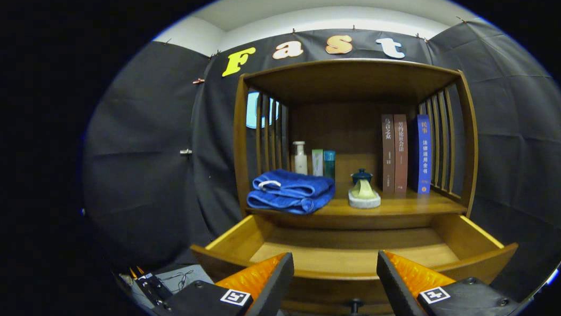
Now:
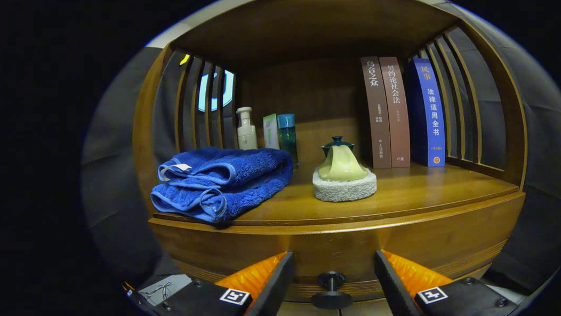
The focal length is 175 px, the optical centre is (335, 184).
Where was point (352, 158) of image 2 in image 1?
[369, 188]
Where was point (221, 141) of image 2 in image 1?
[281, 161]
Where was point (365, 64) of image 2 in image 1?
[383, 121]
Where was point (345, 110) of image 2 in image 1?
[367, 147]
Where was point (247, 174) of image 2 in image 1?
[319, 192]
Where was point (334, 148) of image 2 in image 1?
[360, 181]
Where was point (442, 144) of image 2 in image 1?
[429, 178]
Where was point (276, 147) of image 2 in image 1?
[321, 172]
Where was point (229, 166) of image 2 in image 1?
[311, 188]
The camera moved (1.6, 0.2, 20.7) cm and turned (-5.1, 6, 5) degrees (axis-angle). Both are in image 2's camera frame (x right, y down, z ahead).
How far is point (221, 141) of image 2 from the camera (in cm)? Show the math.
Match in image 1: (281, 161)
Lens distortion: too large to triangulate
Estimated depth ~ 34.9 cm
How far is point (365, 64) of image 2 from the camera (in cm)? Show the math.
Match in image 1: (383, 121)
Lens distortion: too large to triangulate
Estimated depth ~ 25.5 cm
